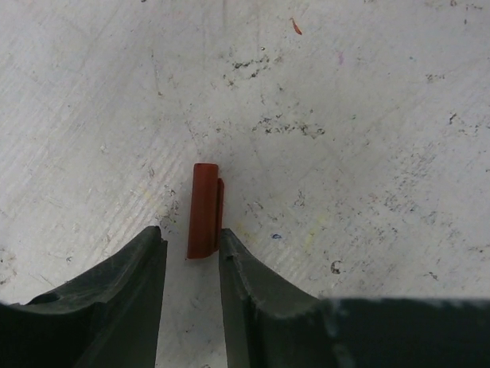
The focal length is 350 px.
Give me the width of the red marker cap seen at (204,208), please. [mm] Roughly is fine.
14 mm.
How long is the red marker cap seen at (204,208) please? [mm] Roughly is fine.
43 mm.
